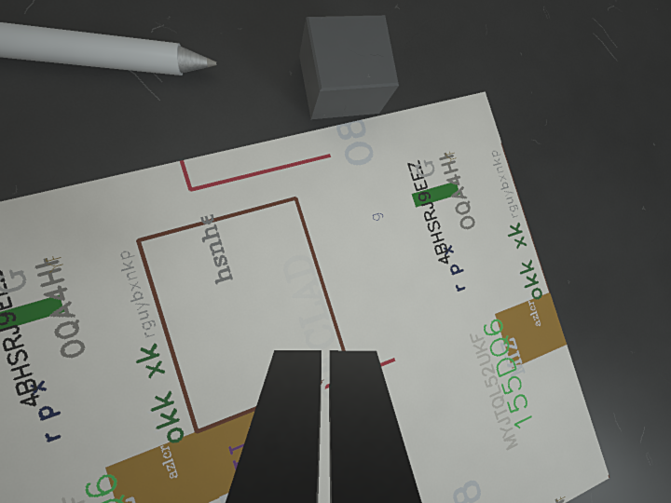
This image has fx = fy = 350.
Question: Say the depth of the point at x=650, y=137. [m] A rough figure will do. Just the number.
Answer: 0.21

Question: I want to know how far the block near x=347, y=65 is from the camera. [m] A rough figure will do. Just the number.
Answer: 0.14

Question: Find the distance between the block near x=347, y=65 and the marker near x=97, y=50. [m] A rough figure will do. Just the number.
Answer: 0.10

Question: Need depth of the marker near x=97, y=50 from the camera. [m] A rough figure will do. Just the number.
Answer: 0.14

Question: What's the camera's distance to the point at x=324, y=7? [m] A rough figure will do. Just the number.
Answer: 0.17

